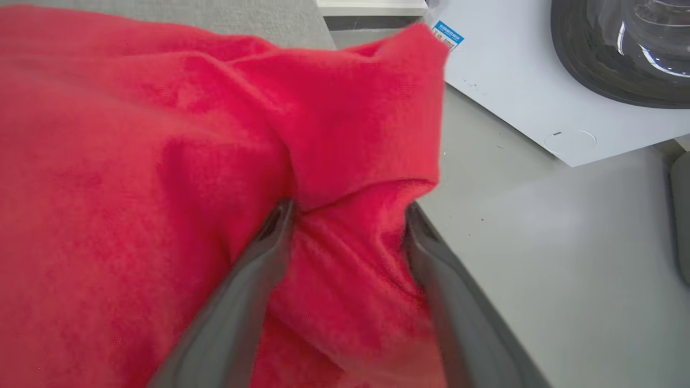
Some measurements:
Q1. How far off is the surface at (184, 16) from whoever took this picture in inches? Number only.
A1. 5.1

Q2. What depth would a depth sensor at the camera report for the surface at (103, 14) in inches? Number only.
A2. 4.4

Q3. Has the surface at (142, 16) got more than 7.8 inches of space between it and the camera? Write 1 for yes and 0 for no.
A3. 0

